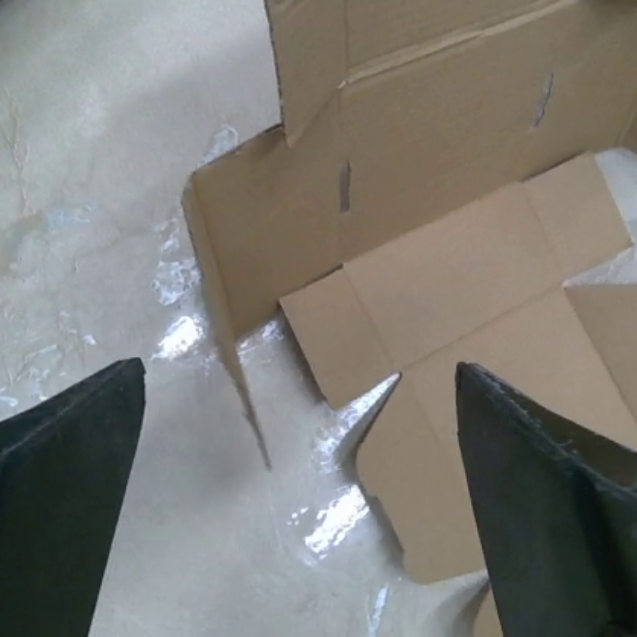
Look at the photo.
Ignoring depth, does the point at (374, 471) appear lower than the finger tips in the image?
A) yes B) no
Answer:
A
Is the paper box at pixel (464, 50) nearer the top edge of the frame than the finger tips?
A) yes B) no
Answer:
A
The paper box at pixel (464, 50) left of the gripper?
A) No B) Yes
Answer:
A
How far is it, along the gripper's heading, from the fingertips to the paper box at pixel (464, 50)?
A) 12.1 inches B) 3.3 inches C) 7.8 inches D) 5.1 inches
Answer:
D
